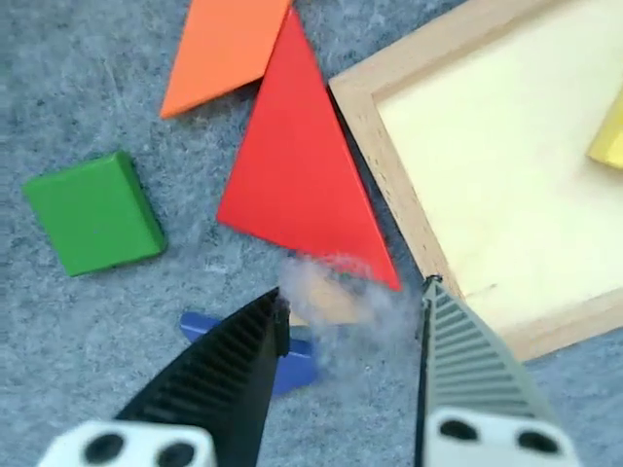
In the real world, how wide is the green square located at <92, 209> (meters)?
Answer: around 0.035 m
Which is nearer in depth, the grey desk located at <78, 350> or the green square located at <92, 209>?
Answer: the green square
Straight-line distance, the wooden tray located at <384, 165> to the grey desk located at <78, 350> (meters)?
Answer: around 0.140 m
